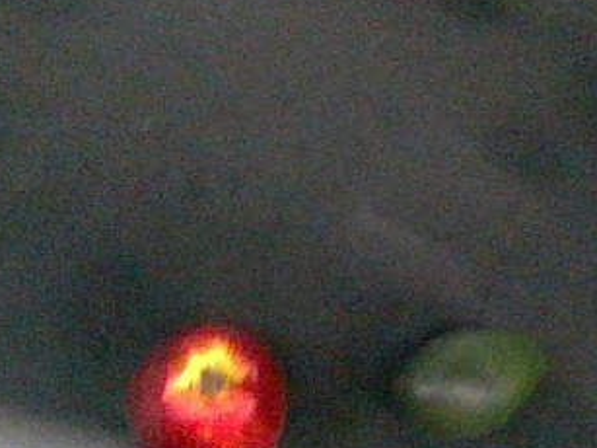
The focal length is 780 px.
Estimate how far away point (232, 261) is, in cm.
44.4
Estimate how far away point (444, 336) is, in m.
0.46
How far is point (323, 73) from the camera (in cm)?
51.8
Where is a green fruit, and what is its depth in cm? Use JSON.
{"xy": [471, 378], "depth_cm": 39.0}
